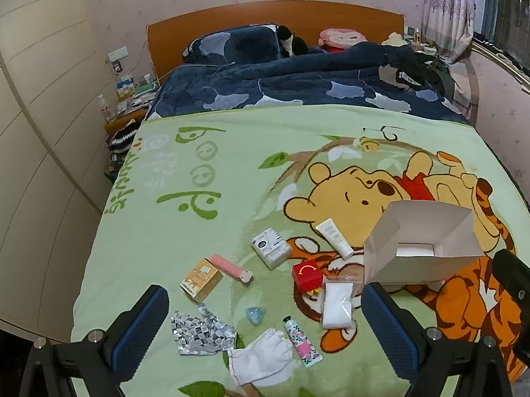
(1) Which direction, left or right in the image, do you nudge the white tube at pixel column 335, row 238 to move it farther from the silver foil wrapper? Format: JSON
Solution: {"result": "right"}
(2) Which way would a fan aimed from the white tube at pixel column 335, row 238 at the silver foil wrapper push the air, left or right as seen by the camera? Format: JSON
Solution: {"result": "left"}
(3) Which side of the photo is the open white cardboard box at pixel column 419, row 264 not on, left or right? Format: JSON
Solution: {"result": "left"}
